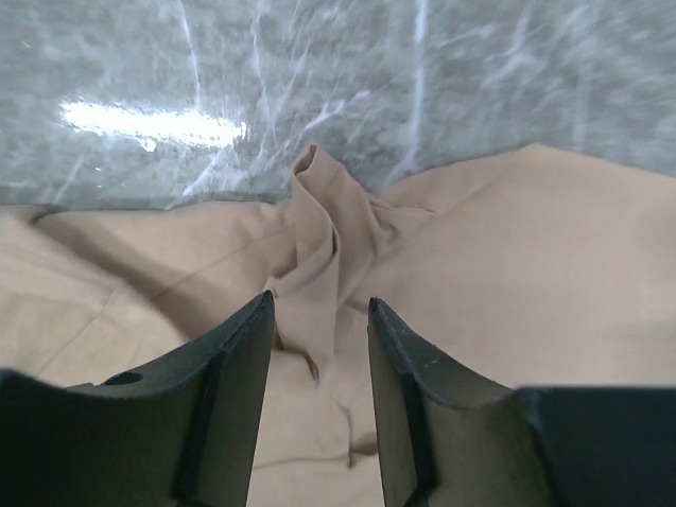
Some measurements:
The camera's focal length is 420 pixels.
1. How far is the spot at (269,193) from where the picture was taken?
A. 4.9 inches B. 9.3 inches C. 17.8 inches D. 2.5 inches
B.
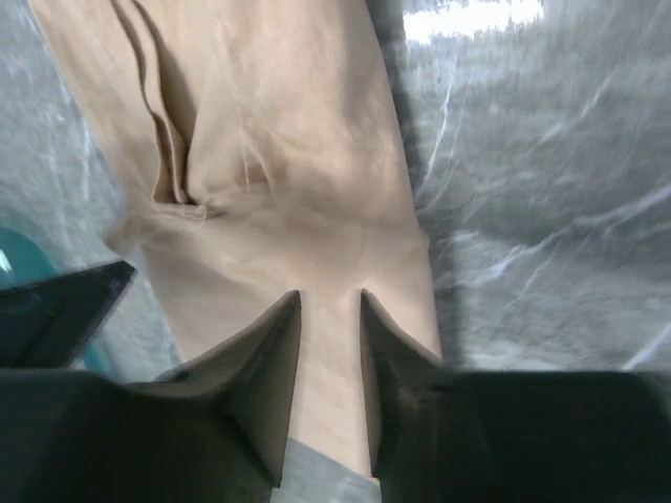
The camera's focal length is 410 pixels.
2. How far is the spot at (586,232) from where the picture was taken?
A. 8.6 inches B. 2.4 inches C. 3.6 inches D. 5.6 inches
D.
